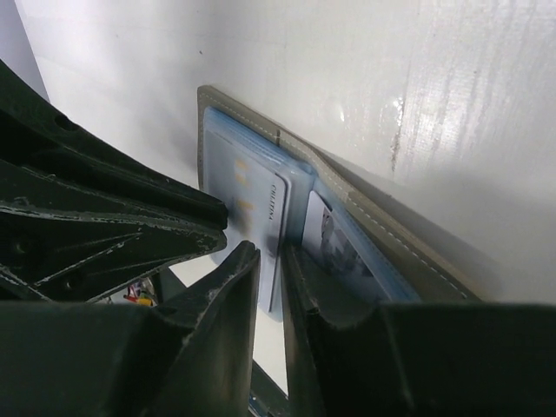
[INFO] the point at 56,23 vs the point at 412,148 farther: The point at 56,23.
[INFO] estimated 3D distance, the point at 77,273 to the point at 412,148: 5.8 inches.
[INFO] distance from camera to the point at 224,89: 6.2 inches.
[INFO] the point at 402,298 depth (from camera): 4.1 inches.
[INFO] the point at 304,137 camera depth: 5.1 inches.
[INFO] spatial distance the point at 304,137 to the point at 56,23: 13.6 inches.
[INFO] the point at 77,273 depth from viewpoint: 6.0 inches.
[INFO] camera depth of the point at 101,19: 9.6 inches.
